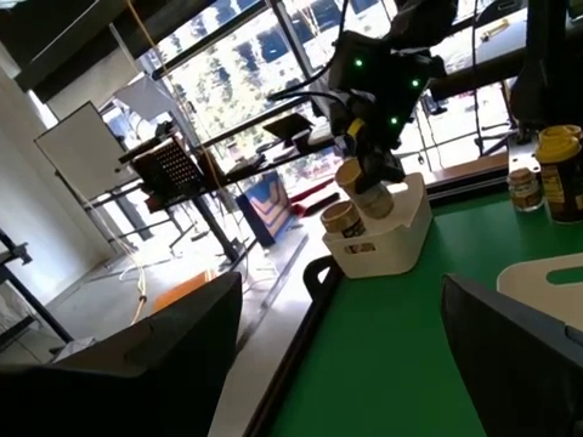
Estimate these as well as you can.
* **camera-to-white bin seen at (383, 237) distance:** 56.6 centimetres.
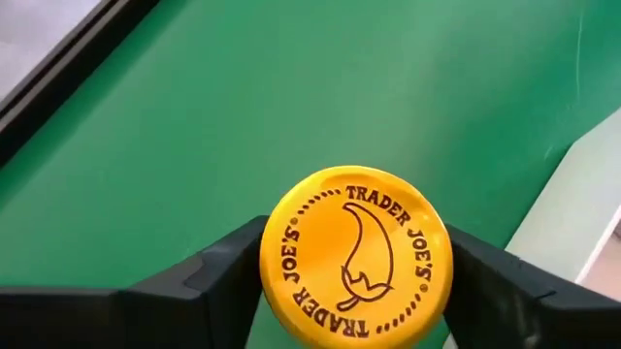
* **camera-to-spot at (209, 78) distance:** 22.5 centimetres.
